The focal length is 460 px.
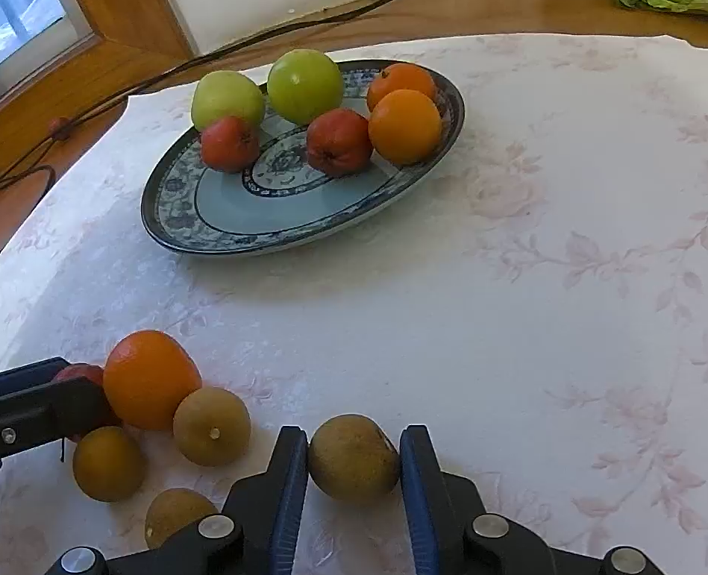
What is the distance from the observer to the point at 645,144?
0.18m

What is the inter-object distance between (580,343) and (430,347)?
0.164 ft

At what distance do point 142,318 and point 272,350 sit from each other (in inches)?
2.96

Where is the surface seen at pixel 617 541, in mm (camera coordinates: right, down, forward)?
(69, 65, 92)

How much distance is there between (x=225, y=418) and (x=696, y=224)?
0.622 ft

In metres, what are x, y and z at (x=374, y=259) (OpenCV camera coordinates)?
(0.008, -0.011, 0.181)

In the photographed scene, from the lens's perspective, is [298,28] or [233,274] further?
[298,28]

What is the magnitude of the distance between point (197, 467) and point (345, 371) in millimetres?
61

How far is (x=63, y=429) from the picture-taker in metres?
0.13

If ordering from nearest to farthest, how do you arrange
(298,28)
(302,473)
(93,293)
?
1. (302,473)
2. (93,293)
3. (298,28)

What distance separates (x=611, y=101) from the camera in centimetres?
21.5

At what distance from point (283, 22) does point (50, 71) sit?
0.30m

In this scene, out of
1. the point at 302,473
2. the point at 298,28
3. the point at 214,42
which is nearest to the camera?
the point at 302,473

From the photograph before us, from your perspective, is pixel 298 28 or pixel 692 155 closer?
pixel 692 155

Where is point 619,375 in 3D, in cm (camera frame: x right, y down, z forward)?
(8.2, 2.6, 12.3)

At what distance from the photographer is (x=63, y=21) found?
48.1cm

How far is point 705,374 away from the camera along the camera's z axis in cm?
11.2

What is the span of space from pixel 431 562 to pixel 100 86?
0.61 meters

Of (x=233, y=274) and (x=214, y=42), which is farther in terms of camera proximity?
(x=214, y=42)

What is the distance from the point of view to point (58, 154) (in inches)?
17.68

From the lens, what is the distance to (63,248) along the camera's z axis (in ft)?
0.87

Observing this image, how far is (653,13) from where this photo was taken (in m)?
0.32

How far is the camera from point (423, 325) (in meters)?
0.15
